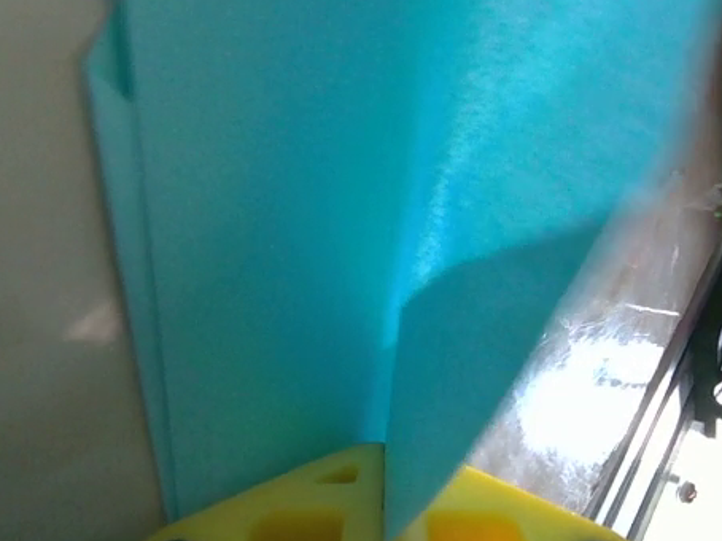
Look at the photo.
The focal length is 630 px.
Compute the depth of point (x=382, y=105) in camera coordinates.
8.5 centimeters.
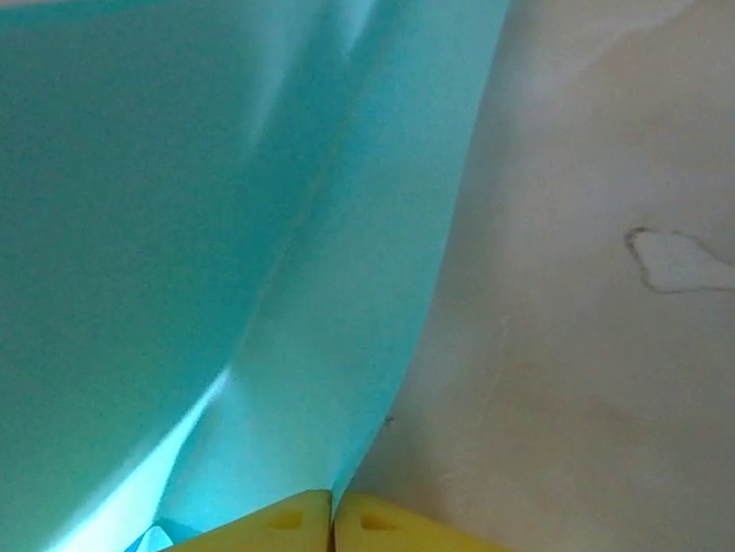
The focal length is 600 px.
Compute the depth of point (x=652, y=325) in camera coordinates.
7.2 centimeters.
